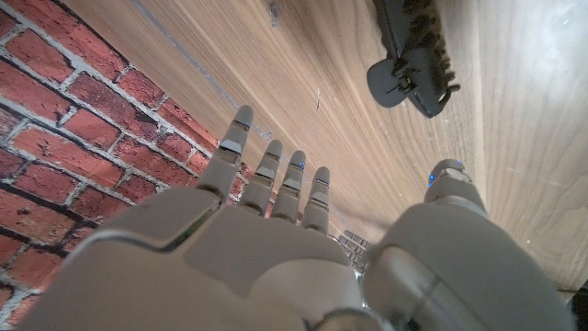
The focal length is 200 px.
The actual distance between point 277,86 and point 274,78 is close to 0.012 m.
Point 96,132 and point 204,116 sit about 0.249 m from each other.
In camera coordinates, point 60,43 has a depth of 0.419 m.
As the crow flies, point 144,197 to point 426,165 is 0.617 m.
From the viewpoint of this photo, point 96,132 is 0.488 m away.
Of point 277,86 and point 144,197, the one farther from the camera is point 144,197.
